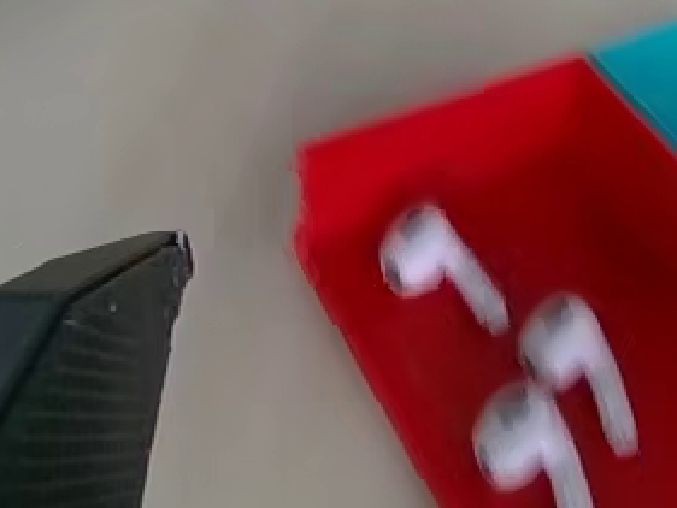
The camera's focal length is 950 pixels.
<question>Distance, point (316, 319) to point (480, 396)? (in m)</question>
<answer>About 0.040 m apart.</answer>
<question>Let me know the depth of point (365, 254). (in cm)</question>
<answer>Close to 22.4 cm.</answer>
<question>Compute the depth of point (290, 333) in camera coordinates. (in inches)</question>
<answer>Estimated at 8.4 in.</answer>
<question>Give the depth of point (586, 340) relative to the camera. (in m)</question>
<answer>I'd say 0.198 m.</answer>
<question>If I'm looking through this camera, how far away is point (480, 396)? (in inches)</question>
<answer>Its depth is about 7.9 in.</answer>
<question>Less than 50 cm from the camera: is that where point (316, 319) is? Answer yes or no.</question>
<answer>yes</answer>
